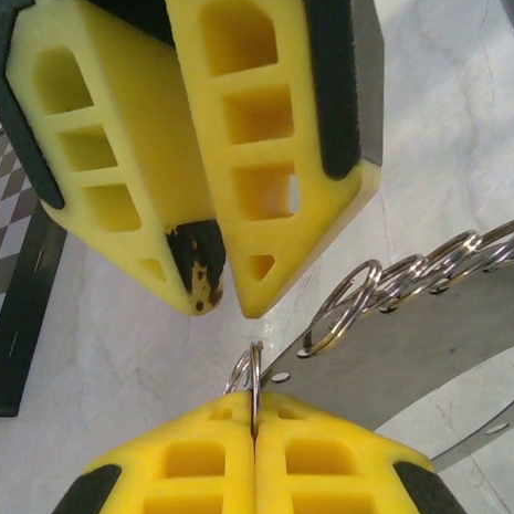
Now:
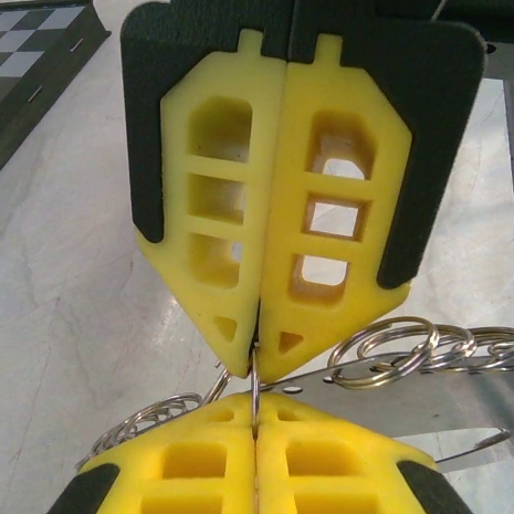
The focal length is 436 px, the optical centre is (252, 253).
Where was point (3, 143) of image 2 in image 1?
[50, 245]
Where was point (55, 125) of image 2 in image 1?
hidden
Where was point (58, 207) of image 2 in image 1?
[111, 284]
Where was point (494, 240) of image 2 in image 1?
out of view
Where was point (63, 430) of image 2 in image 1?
hidden
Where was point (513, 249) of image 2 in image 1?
out of view
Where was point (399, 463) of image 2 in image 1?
on the gripper
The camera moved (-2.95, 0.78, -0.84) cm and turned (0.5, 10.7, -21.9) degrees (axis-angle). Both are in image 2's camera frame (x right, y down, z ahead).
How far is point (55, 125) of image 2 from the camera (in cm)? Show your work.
In image 1: hidden, so can't triangulate
Depth ≈ 41.4 cm
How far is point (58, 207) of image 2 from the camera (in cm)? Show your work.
In image 1: (111, 284)
Lens distortion: small
With the camera's turn undone = (111, 284) rotated by (-0.5, -10.7, 21.9) degrees = (14, 215)
Parallax in x = 14 - 58 = -44 px
Pixels from centre = 14 - 252 = -238 px
Depth = (focal length · move right - pixels from centre · move ahead) / parallax = (436 · (-2.95) - (-238) · (-0.84)) / (-44) = (-1286.2 - 199.92) / (-44) = -1486.12 / (-44) = 33.8 cm
